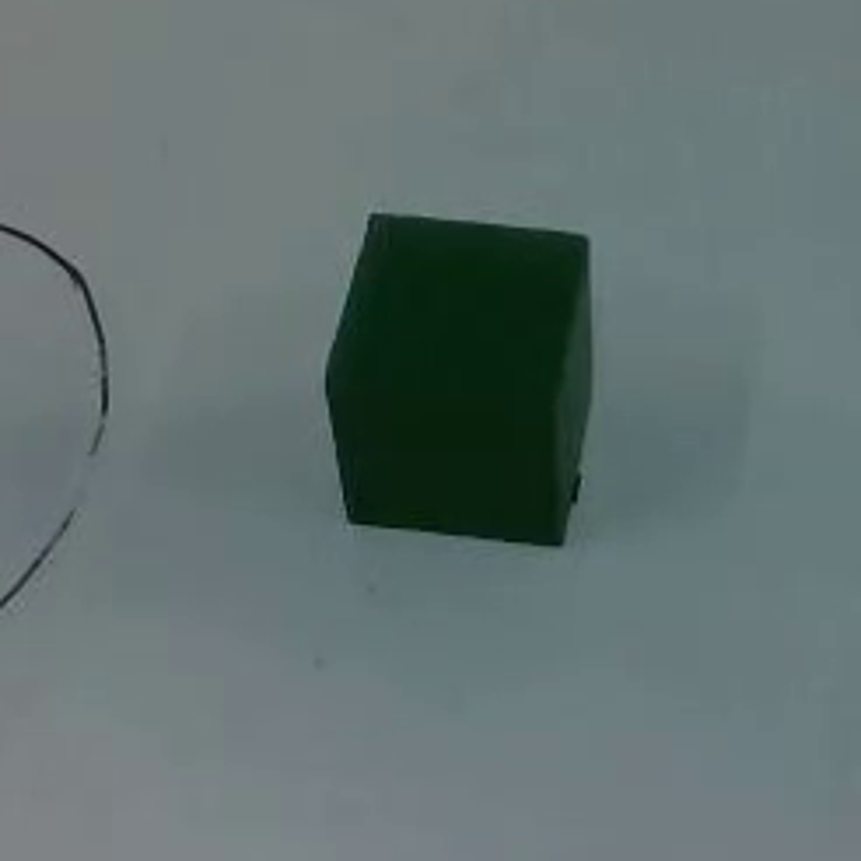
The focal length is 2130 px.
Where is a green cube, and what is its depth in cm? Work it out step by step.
Location: (463, 341)
Edges: (442, 530), (475, 224)
Apparent size = sqrt((475 - 442)^2 + (530 - 224)^2) = 308 px
True size: about 6.8 cm
Depth = focal length * true size / apparent size = 2130 * 6.8 / 308 = 47.0 cm
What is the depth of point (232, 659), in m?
0.456
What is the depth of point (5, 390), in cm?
50.8
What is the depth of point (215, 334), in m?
0.517
